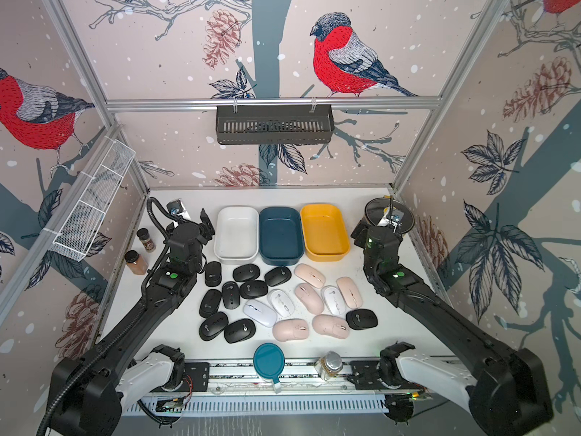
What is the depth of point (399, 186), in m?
1.24
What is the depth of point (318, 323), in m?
0.83
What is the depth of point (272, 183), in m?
1.27
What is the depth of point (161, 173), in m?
1.22
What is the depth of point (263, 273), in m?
0.95
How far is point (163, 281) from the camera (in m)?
0.57
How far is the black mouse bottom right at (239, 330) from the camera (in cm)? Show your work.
Opposite edges: (222, 336), (256, 325)
Actual size ≈ 10.8 cm
Size in the image = √((256 − 222)² + (336 − 325)²) = 36 px
Focal length ≈ 260 px
Depth = focal length × actual size / size in the image = 260 × 10.8 / 36 = 78.0 cm
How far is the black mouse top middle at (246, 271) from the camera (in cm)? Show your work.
Opposite edges: (232, 271), (259, 271)
Actual size ≈ 9.9 cm
Size in the image = 259 − 232 = 27 px
Depth = focal length × actual size / size in the image = 260 × 9.9 / 27 = 95.3 cm
